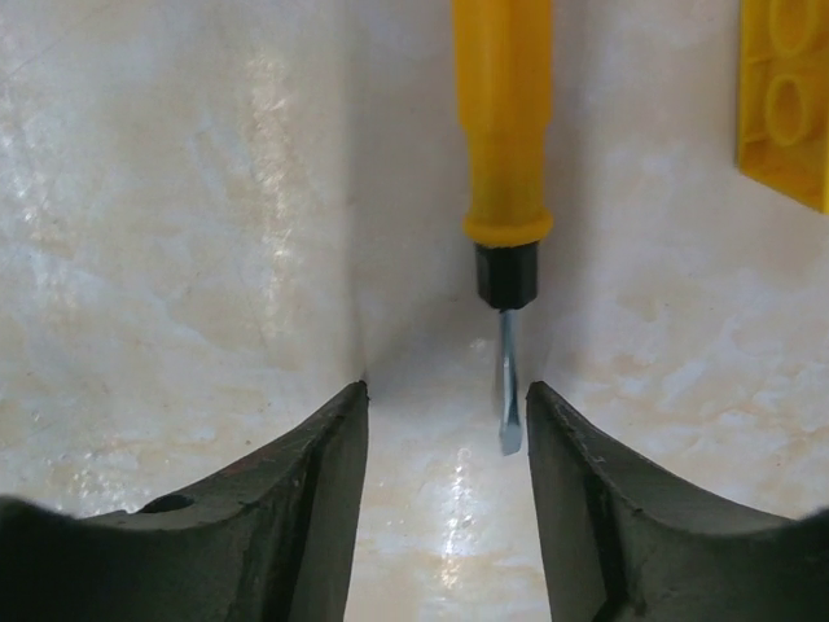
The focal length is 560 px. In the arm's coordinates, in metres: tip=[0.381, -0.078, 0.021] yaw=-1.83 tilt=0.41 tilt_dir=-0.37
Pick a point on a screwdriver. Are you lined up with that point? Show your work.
Screwdriver: at (501, 26)
Spot straight below the gripper: (447, 385)
Offset right in the image ≈ 0.009 m
Offset up in the image ≈ 0.086 m
Image right, in the arm's axes = (cos(yaw), sin(yaw)) = (cos(-1.83), sin(-1.83)) = (-0.256, -0.967)
Image up, in the arm's axes = (-sin(yaw), cos(yaw)) = (0.967, -0.256)
Move = offset right × image right + offset up × image up = 0.009 × (-0.256, -0.967) + 0.086 × (0.967, -0.256) = (0.081, -0.031) m
Goal = tip + move = (0.381, -0.078) + (0.081, -0.031) = (0.462, -0.109) m
Length of the move = √(0.081² + (-0.031)²) = 0.087 m
Lined up (within 0.02 m)? 0.087 ≥ 0.02, so no
